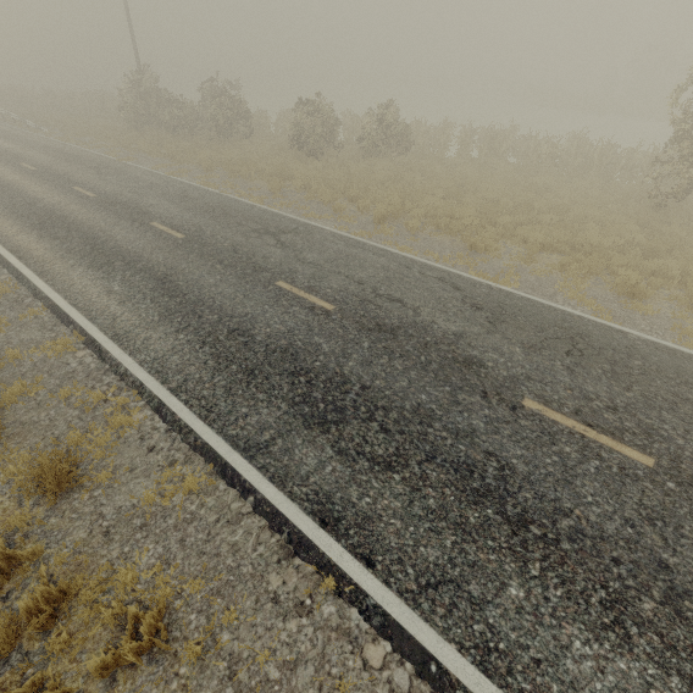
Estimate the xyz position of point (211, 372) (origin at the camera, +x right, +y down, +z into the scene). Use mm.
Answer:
(-2312, 446, 6712)

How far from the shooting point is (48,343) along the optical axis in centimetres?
752

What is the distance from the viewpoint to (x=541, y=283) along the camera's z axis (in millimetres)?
9921

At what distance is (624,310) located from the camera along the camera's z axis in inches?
352

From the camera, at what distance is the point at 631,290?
9.32 m

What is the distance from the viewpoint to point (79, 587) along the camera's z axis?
4219 millimetres

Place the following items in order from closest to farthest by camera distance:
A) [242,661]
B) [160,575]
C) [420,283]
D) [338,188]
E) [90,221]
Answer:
[242,661] → [160,575] → [420,283] → [90,221] → [338,188]

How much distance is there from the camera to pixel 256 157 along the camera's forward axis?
19.6 meters

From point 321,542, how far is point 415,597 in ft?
3.75

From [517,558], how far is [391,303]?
17.7 feet

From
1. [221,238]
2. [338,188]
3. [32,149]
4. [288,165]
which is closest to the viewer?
[221,238]

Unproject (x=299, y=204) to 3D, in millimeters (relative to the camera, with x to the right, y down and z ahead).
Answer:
(-1737, -5276, 14423)

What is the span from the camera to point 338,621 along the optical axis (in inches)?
157

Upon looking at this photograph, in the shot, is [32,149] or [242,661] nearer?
[242,661]

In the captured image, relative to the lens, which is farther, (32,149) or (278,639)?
(32,149)

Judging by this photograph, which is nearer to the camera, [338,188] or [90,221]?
[90,221]

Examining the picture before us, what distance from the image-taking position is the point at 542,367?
682 centimetres

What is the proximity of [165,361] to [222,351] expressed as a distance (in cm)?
99

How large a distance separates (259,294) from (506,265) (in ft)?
21.8

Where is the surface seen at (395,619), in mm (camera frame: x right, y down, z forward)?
(492, 2710, 3908)

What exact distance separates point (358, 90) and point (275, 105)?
2871 cm

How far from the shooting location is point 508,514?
4.69 metres
